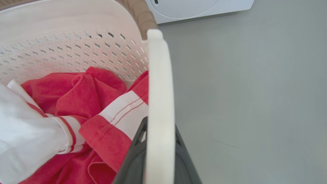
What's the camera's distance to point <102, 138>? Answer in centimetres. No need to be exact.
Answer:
12 cm.
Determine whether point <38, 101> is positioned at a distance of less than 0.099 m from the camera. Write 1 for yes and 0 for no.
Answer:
0
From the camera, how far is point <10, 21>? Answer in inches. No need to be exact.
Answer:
It's roughly 6 in from the lens.
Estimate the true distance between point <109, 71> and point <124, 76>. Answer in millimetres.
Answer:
Just about 20 mm.
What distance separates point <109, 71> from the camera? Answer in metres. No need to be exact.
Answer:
0.20 m from the camera.
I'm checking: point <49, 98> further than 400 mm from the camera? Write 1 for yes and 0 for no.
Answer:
0
